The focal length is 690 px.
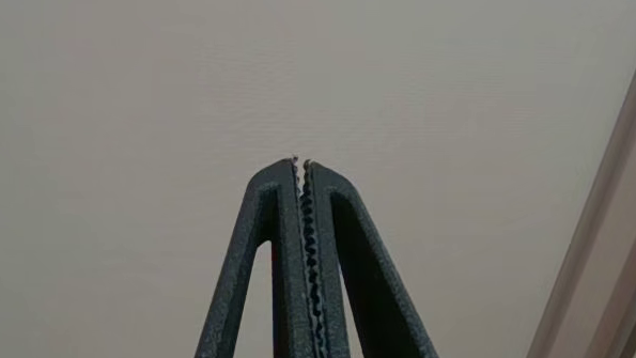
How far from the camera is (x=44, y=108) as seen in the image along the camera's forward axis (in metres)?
0.490

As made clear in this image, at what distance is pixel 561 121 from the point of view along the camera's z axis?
0.514m

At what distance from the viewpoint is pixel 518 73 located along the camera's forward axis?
0.498 metres

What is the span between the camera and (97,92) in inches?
19.21

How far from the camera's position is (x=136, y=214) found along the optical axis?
1.739ft

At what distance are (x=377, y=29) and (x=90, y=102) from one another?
0.211 m

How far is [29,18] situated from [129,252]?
0.196m

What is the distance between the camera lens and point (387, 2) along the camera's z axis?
47.4cm

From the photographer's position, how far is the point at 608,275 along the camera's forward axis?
22.40 inches

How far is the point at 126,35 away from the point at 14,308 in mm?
263

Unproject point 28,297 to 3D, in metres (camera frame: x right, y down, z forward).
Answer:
(-0.249, 0.101, 0.557)

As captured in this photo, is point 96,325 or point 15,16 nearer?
point 15,16

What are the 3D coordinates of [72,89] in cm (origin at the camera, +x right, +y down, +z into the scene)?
(-18.0, -6.5, 48.5)

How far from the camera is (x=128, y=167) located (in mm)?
513

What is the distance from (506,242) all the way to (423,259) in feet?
0.209

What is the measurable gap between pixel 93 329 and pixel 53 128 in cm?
18.6

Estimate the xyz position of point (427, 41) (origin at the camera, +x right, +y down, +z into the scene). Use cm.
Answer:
(7.2, -9.3, 48.6)

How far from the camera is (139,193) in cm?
52.3

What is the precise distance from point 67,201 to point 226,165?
0.428ft
